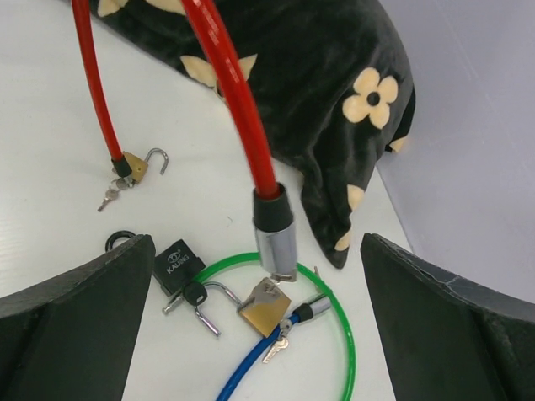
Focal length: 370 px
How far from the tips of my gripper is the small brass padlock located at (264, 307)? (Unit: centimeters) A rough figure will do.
Close to 36 centimeters.
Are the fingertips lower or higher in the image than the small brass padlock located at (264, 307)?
In the image, the fingertips appear higher than the small brass padlock located at (264, 307).
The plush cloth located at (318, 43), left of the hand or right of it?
For the plush cloth located at (318, 43), it's right.
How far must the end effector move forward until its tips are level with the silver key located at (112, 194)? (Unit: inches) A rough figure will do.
The silver key located at (112, 194) is 8 inches ahead.
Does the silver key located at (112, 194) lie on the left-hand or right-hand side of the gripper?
Confirmed: left.
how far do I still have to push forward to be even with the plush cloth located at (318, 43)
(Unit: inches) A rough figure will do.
About 16 inches.
